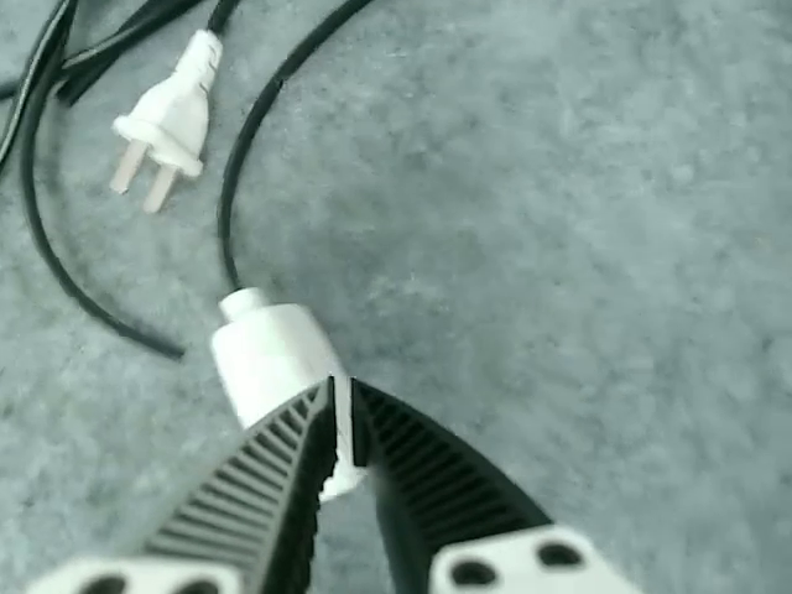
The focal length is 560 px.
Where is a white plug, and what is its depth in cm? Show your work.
Pixel: (166, 126)
Opposite edges: (130, 113), (207, 126)
Span in pixels = sqrt((207 - 130)**2 + (126 - 113)**2) = 78 px
Real span ~ 2.2 cm
Depth = focal length * real span / span in pixels = 560 * 2.2 / 78 = 15.8 cm
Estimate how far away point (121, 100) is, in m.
0.17
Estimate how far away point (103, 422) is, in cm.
16.2
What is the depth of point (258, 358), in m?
0.15
